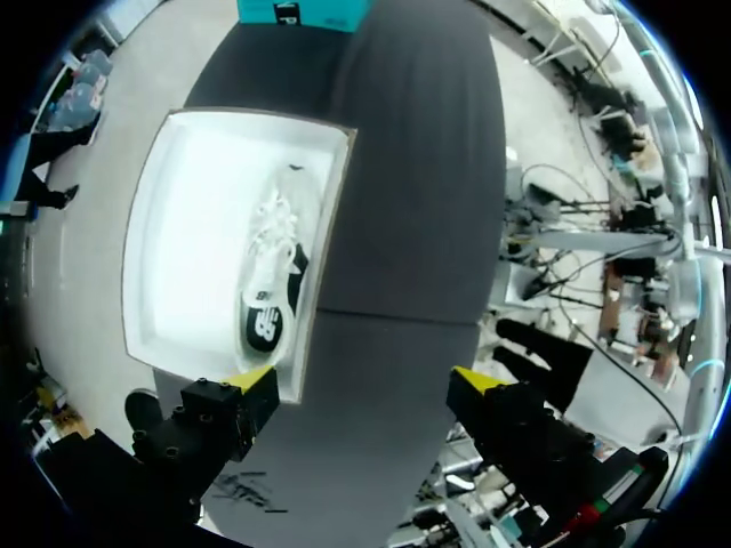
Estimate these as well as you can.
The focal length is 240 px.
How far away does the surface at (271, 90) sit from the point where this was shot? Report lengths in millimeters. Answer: ~310 millimeters.
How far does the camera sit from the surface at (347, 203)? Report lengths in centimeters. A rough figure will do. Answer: ~38 centimeters.
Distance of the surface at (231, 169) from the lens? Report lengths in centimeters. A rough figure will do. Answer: ~32 centimeters.
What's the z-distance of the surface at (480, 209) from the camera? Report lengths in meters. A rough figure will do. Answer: ~0.45 meters.
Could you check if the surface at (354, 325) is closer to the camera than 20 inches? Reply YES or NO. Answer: YES.
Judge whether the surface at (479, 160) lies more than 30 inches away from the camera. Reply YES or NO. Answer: NO.
